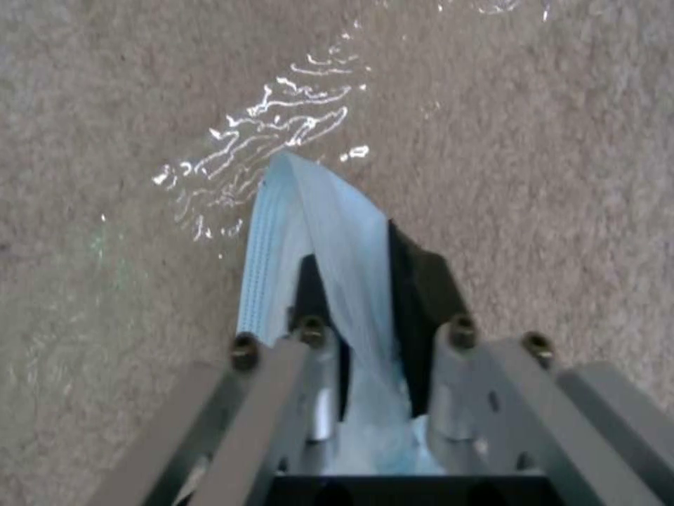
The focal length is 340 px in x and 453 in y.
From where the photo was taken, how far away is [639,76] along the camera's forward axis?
0.137 meters

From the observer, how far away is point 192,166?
136 millimetres

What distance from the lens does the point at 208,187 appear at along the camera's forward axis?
13.7 centimetres

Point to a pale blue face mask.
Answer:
(324, 231)

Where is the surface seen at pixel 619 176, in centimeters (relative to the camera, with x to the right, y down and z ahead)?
(11.7, -2.4, 14.1)

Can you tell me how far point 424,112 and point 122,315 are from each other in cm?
13.8

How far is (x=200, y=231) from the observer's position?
0.454 ft

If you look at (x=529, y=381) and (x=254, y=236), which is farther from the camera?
(x=254, y=236)

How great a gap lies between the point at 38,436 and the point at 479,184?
0.201 m

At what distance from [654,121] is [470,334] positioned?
122 millimetres

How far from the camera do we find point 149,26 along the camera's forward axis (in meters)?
0.131

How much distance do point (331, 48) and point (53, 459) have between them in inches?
6.82

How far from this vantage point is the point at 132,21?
0.131m

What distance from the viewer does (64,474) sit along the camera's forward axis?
146mm

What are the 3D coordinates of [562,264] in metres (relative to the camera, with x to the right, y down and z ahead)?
(0.096, 0.004, 0.144)

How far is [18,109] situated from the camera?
0.435ft

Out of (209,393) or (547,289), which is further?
(547,289)
